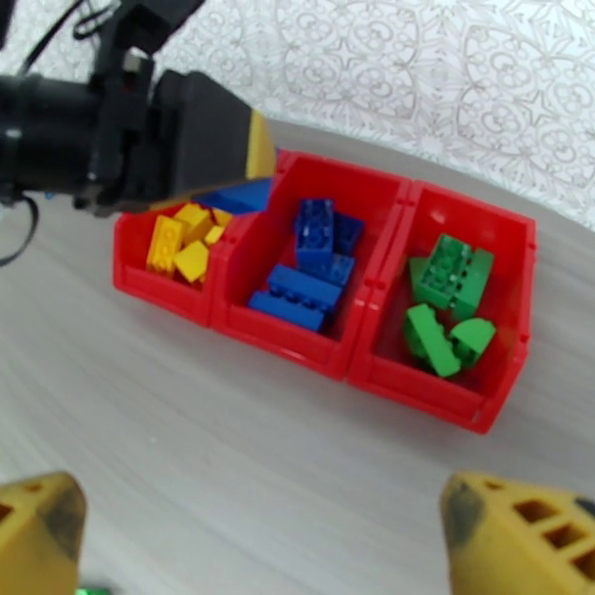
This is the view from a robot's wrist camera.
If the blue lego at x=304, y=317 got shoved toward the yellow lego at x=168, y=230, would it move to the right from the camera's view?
no
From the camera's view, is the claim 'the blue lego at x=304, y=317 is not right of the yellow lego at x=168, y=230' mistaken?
yes
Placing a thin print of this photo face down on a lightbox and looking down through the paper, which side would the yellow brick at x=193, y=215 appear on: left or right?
right
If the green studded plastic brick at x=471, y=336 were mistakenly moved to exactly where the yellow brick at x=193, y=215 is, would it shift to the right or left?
left
